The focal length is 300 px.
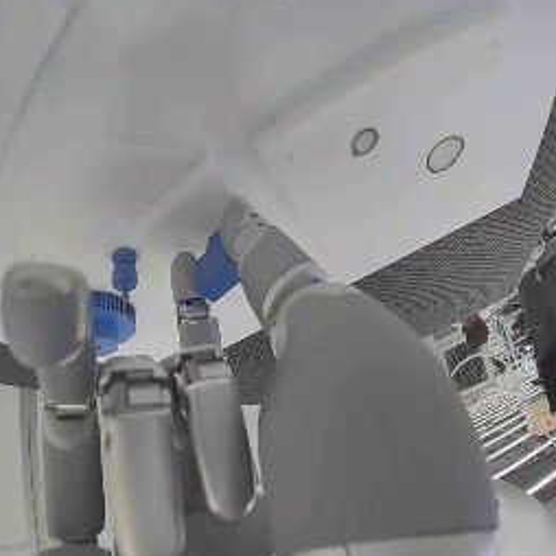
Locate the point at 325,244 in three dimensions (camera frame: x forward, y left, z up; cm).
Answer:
(18.6, -3.0, 1.7)

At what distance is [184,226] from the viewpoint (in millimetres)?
146

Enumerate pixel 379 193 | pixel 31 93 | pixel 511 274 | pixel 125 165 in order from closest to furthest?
pixel 31 93 → pixel 125 165 → pixel 379 193 → pixel 511 274

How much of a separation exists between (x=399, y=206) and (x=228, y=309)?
0.139m

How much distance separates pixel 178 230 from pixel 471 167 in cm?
16.9

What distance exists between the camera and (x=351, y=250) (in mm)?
201

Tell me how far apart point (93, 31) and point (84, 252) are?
98 millimetres

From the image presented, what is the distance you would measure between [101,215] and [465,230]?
27.3cm

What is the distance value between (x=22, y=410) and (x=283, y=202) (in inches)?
39.05

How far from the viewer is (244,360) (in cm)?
35.5

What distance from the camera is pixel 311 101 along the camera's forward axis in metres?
0.109

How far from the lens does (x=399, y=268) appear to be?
26.2 centimetres

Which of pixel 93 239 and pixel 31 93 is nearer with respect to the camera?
pixel 31 93

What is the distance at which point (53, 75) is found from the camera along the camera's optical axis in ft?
0.238

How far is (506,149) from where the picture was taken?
5.79 inches

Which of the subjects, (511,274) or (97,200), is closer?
(97,200)

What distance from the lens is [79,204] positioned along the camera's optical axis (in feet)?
0.378

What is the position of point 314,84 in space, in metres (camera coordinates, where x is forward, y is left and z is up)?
(0.105, -0.014, 0.060)

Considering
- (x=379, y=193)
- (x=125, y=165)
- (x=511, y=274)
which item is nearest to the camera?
(x=125, y=165)

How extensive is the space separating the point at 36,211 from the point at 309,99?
125mm

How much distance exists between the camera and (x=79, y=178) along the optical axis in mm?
106

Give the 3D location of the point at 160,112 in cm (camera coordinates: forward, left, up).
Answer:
(9.9, 4.2, 5.0)

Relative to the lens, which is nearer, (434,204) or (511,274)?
(434,204)
